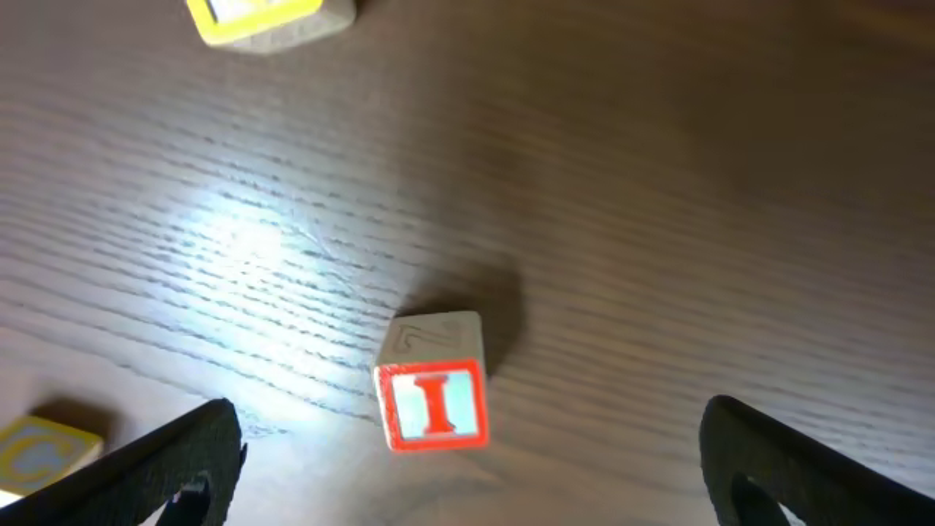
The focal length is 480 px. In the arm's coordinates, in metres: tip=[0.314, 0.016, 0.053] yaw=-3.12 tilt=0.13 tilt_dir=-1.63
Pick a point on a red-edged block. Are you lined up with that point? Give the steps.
Red-edged block: at (430, 393)
Going straight down, the gripper lands at: (461, 338)
Error right in the picture: about -0.008 m
Error up in the picture: about -0.015 m
Picture right, in the arm's axes = (cos(yaw), sin(yaw)) = (cos(-3.12), sin(-3.12)) = (-1.000, -0.022)
Picture up, in the arm's axes = (-sin(yaw), cos(yaw)) = (0.022, -1.000)
Move = error right * picture right + error up * picture up = -0.008 * (-1.000, -0.022) + (-0.015) * (0.022, -1.000) = (0.008, 0.015) m
Goal = tip + move = (0.314, 0.016) + (0.008, 0.015) = (0.322, 0.031) m
Length of the move = sqrt(0.008^2 + 0.015^2) = 0.017 m
Lined up (within 0.02 m)? 0.017 < 0.02, so yes
